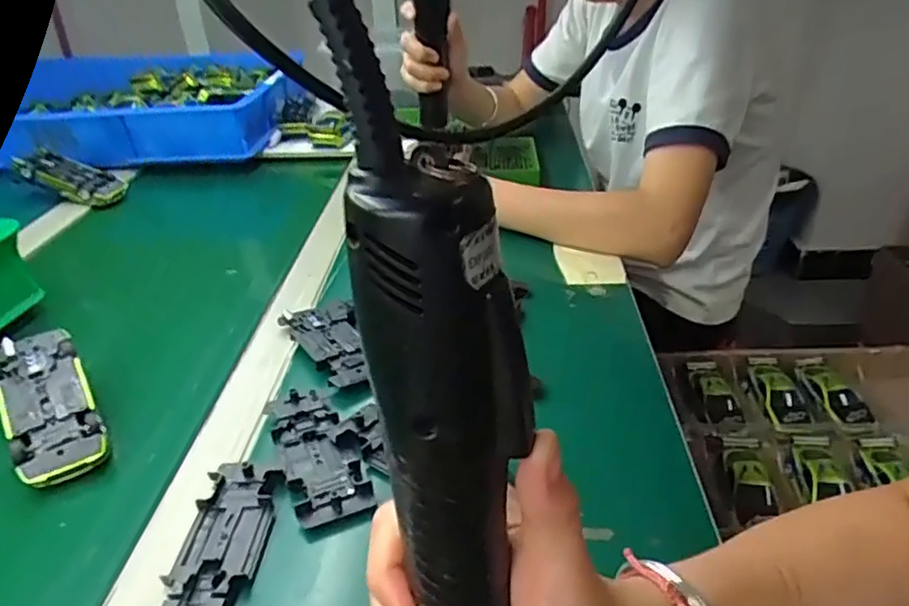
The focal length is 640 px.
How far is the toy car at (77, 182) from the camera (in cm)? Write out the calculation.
Edges: (13, 160), (124, 198)
Real span ~ 15.5 cm
Span in the image = sqrt((124 - 13)**2 + (198 - 160)**2) = 117 px
Depth = focal length * real span / span in the image = 640 * 15.5 / 117 = 84.8 cm
